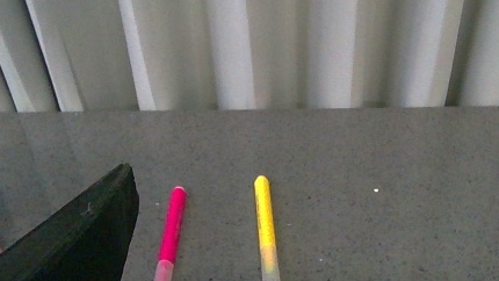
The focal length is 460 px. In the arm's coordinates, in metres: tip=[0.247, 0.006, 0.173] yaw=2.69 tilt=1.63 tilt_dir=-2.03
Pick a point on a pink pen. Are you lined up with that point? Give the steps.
Pink pen: at (171, 238)
Spot straight below the gripper: below the image
Gap right in the image ≈ -0.123 m
Gap up in the image ≈ 0.244 m
Image right, in the arm's axes = (cos(yaw), sin(yaw)) = (cos(2.69), sin(2.69)) = (-0.900, 0.436)
Image up, in the arm's axes = (-sin(yaw), cos(yaw)) = (-0.436, -0.900)
Move = gap right × image right + gap up × image up = -0.123 × (-0.900, 0.436) + 0.244 × (-0.436, -0.900) = (0.004, -0.273) m
New position = tip + move = (0.247, 0.006) + (0.004, -0.273) = (0.251, -0.267) m
Length of the move = √(0.004² + (-0.273)²) = 0.273 m
Lined up (within 0.02 m)? 0.273 ≥ 0.02, so no
